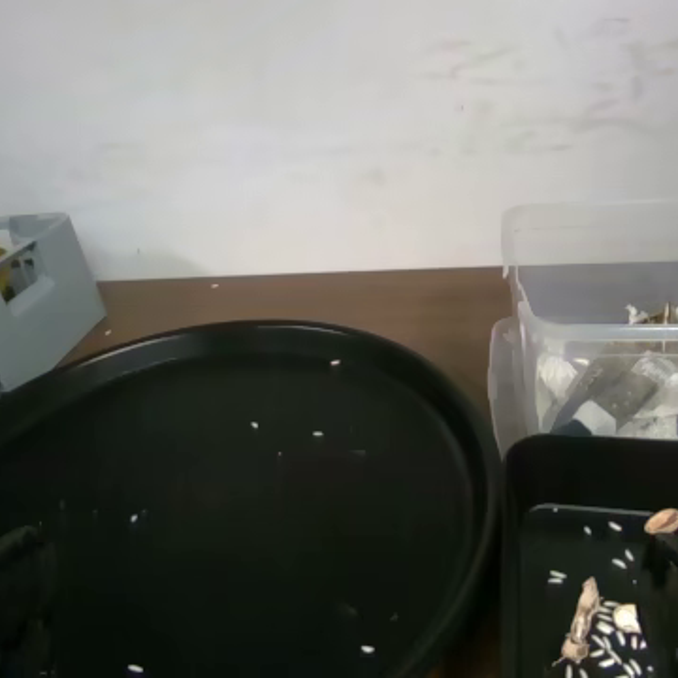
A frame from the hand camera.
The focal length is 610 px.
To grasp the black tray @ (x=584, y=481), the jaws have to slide right.
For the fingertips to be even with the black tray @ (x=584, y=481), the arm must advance 7 in.
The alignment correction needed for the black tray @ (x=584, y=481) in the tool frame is 5 in right and 5 in down.
